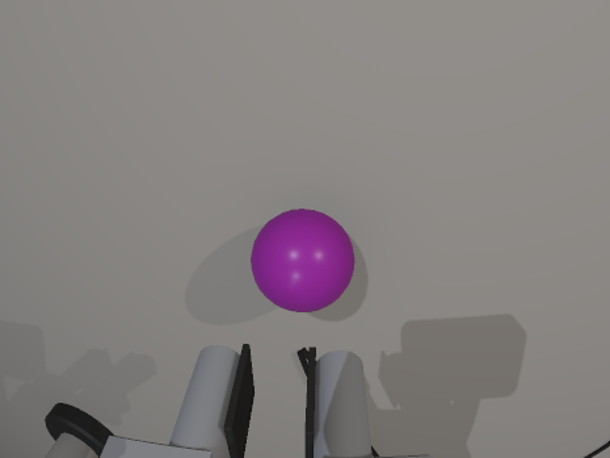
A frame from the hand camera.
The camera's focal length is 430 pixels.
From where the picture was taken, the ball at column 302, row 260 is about 15.6 cm away.
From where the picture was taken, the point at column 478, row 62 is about 14.4 cm away.
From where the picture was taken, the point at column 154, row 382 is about 28.3 cm away.
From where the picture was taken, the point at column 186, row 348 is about 25.5 cm away.
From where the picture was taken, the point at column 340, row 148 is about 17.3 cm away.
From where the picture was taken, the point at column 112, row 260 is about 23.5 cm away.
